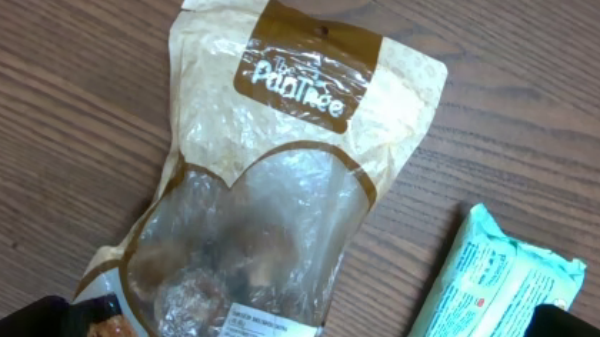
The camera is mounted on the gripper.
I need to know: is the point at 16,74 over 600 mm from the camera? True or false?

False

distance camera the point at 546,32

283 mm

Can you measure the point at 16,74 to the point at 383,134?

211 mm

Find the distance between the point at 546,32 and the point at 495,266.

148 mm

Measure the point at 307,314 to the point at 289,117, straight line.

105 mm

